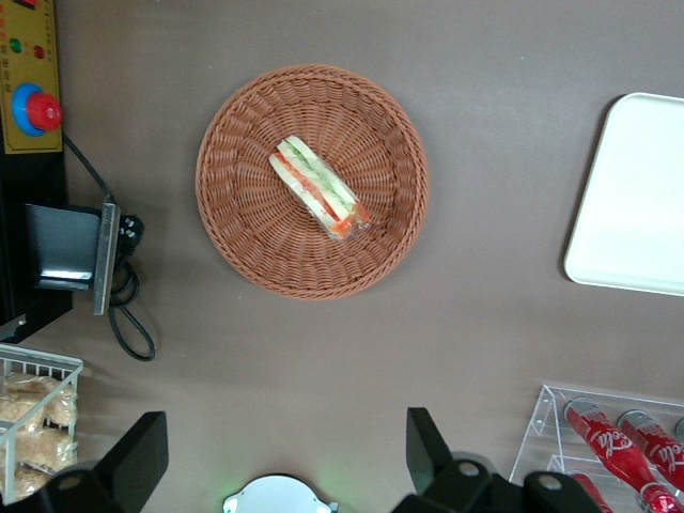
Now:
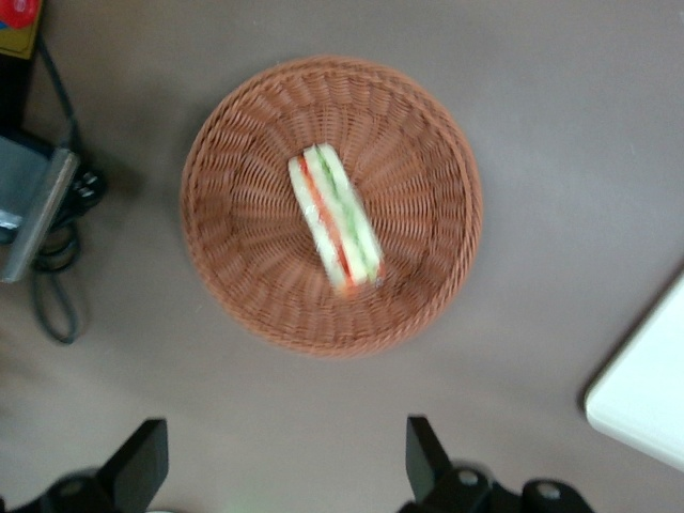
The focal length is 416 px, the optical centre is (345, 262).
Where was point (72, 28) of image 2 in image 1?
[83, 119]
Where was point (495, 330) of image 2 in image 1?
[472, 235]
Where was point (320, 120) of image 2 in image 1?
[281, 121]
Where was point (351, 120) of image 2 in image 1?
[303, 113]
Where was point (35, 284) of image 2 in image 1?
[113, 319]
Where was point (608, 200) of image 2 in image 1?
[519, 103]
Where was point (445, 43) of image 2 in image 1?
[352, 31]
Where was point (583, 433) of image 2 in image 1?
[573, 294]
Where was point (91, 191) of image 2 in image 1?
[133, 233]
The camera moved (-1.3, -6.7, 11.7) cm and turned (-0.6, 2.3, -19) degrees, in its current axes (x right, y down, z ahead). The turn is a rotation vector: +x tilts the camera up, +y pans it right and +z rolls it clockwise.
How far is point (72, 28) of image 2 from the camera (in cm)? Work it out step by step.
Same point in image 1: (83, 119)
Lens distortion: small
Corrected for the turn = (83, 119) rotated by (0.6, -2.3, 19) degrees = (122, 28)
Parallax in x = 122 - 72 = 50 px
Pixels from centre = 122 - 345 = -223 px
Depth = (focal length · move right - pixels from centre · move ahead) / parallax = (416 · (-1.3) - (-223) · 11.7) / 50 = (-540.8 - (-2609.1)) / 50 = 2068.3 / 50 = 41.4 cm
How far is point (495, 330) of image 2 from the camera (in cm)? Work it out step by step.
Same point in image 1: (472, 235)
Lens distortion: small
Corrected for the turn = (472, 235) rotated by (0.6, -2.3, 19) degrees = (457, 271)
Parallax in y = 271 - 330 = -59 px
Pixels from centre = 271 - 262 = 9 px
Depth = (focal length · move down - pixels from centre · move ahead) / parallax = (416 · (-6.7) - 9 · 11.7) / (-59) = (-2787.2 - 105.3) / (-59) = -2892.5 / (-59) = 49.0 cm
